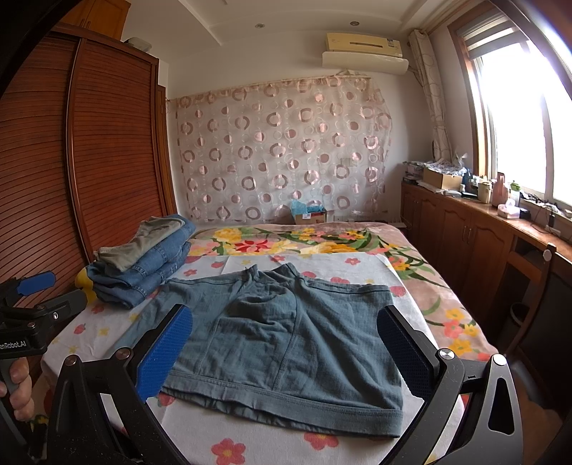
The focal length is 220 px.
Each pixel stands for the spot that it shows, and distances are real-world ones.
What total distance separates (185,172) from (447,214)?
243.7 cm

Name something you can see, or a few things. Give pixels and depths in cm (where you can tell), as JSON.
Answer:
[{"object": "air conditioner", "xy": [365, 54]}, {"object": "bed", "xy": [411, 250], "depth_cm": 96.2}]

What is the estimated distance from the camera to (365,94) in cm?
171.7

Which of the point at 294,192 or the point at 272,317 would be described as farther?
the point at 294,192

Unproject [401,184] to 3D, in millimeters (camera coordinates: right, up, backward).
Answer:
(1173, 641, -1973)

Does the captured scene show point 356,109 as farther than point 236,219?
No

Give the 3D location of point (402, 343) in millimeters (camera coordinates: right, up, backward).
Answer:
(50, -39, -81)

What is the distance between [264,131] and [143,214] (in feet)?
4.540

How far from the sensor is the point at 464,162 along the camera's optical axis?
131.5 cm

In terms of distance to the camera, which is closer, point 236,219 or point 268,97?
point 268,97

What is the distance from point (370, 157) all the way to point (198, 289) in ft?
6.908

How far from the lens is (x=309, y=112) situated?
73.47 inches

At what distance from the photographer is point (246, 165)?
2.121 metres

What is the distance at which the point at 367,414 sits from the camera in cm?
13.2

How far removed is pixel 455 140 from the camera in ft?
4.542

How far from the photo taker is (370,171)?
1988 mm

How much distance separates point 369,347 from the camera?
196mm

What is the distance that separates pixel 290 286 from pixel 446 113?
7.210 feet
